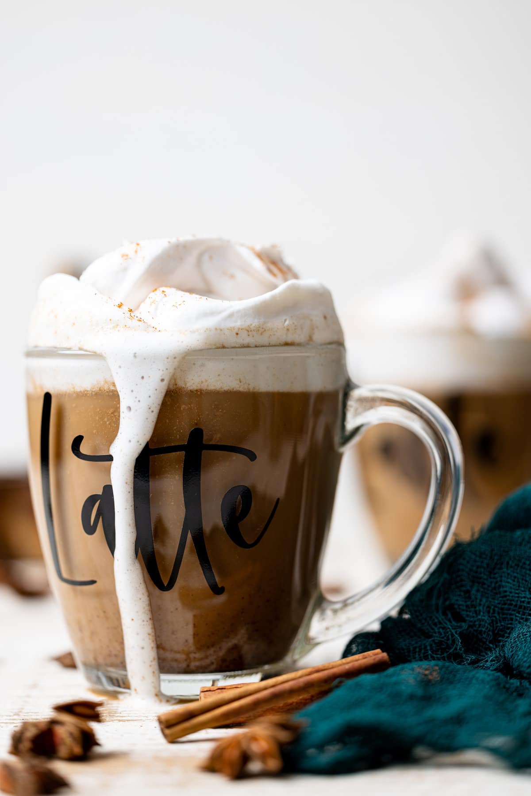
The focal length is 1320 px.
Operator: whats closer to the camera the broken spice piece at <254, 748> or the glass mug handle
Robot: the broken spice piece
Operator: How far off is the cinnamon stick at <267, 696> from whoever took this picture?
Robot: 34.5 cm
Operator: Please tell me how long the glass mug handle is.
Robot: 7.3 cm
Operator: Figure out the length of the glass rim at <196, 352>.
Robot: 9.0 cm
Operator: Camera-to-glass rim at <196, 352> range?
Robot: 35.8 cm
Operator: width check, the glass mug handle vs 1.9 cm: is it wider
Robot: yes
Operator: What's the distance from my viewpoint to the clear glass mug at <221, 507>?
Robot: 36.6 cm
